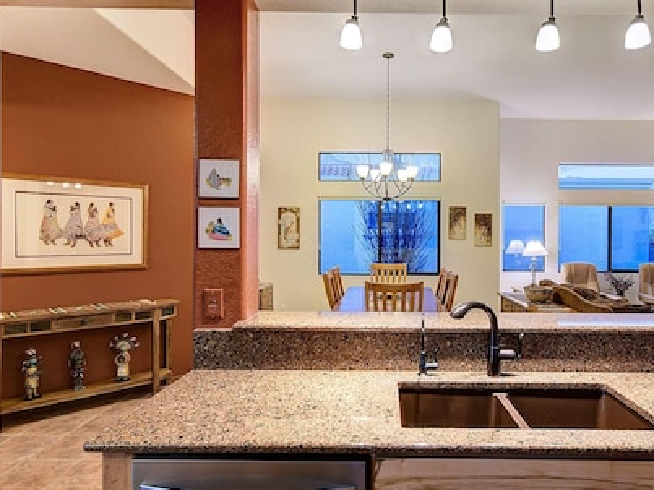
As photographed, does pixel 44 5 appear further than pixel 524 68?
No

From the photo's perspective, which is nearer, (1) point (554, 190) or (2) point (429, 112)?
(2) point (429, 112)

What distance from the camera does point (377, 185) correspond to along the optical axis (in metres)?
6.23

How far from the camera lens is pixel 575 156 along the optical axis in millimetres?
7322

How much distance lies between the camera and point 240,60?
6.59 ft

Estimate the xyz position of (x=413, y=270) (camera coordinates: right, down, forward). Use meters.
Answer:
(1.09, 0.31, 6.34)

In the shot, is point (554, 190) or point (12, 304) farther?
point (554, 190)

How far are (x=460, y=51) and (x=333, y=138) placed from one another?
221 centimetres

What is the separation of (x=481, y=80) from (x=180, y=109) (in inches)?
119

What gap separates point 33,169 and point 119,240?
2.64 feet

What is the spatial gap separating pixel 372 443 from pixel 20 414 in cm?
374

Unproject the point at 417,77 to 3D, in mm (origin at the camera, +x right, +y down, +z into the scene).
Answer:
(958, -1744, 5264)

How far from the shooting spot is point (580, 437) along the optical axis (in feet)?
4.01

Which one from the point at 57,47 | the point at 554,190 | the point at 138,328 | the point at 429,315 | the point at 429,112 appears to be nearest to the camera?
the point at 429,315

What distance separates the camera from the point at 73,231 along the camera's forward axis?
14.0 ft

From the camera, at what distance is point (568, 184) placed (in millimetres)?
7398

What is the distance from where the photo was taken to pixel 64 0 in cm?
230

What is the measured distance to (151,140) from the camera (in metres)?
4.64

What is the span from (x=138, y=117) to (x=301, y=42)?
151 centimetres

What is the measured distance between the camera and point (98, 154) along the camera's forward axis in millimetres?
4404

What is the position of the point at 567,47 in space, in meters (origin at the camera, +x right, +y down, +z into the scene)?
(2.10, -1.73, 4.28)

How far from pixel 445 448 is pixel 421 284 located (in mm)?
2521

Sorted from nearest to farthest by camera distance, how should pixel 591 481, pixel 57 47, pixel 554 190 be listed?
pixel 591 481 → pixel 57 47 → pixel 554 190
